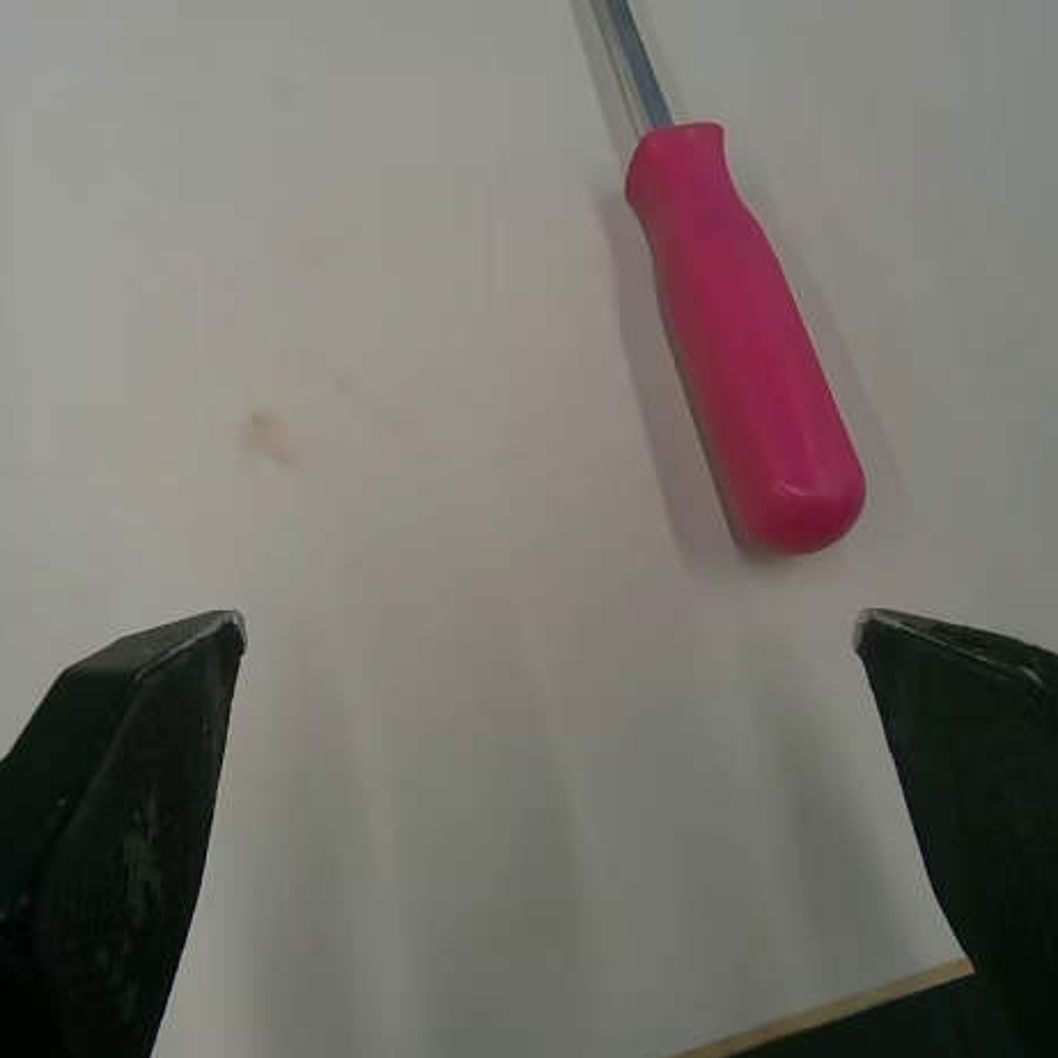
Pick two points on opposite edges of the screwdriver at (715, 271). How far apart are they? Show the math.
True size: about 2.3 cm
Edges: (658, 293), (774, 250)
Size in the image = sqrt((774 - 658)^2 + (293 - 250)^2) = 124 px
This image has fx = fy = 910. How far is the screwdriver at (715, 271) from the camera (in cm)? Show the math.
Distance from the camera = focal length * true size / size in the image = 910 * 2.3 / 124 = 16.9 cm
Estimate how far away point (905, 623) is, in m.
0.093
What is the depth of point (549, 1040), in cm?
14.2
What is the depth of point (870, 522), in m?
0.170
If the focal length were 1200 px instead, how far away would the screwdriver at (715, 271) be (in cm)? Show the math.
Distance from the camera = focal length * true size / size in the image = 1200 * 2.3 / 124 = 22.3 cm
